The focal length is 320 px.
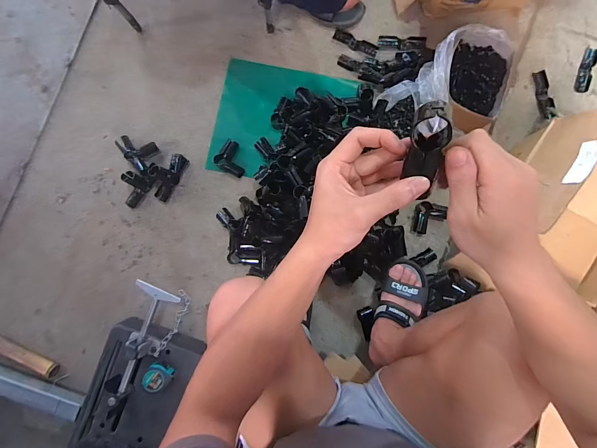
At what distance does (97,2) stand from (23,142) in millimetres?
437

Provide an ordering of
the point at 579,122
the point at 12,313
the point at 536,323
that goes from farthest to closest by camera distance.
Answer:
1. the point at 12,313
2. the point at 579,122
3. the point at 536,323

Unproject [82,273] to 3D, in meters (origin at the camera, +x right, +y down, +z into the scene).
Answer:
(-0.566, 0.129, 0.834)

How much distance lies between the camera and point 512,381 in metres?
0.361

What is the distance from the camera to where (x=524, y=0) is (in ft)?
2.826

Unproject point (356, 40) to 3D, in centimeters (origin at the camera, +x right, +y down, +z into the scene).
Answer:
(15.8, -50.3, 87.1)

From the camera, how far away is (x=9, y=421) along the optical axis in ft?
2.607

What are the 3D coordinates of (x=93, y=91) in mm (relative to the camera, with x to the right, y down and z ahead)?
(-561, -363, 874)

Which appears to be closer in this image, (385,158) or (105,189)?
(385,158)

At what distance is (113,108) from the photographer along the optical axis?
34.23 inches

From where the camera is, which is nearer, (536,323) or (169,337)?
(536,323)

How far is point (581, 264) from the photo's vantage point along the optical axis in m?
0.745

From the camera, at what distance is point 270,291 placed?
0.334m

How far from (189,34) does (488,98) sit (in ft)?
2.687

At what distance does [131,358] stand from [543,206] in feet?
2.954

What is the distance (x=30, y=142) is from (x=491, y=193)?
106.7 cm

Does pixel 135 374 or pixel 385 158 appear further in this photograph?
pixel 135 374

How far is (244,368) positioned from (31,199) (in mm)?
865

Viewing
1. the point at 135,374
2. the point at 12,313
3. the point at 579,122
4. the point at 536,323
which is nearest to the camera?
the point at 536,323

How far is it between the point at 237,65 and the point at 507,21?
744mm

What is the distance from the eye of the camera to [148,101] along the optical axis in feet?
2.868

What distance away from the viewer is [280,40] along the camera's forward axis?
88.8 cm

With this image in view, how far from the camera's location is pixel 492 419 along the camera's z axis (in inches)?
15.69
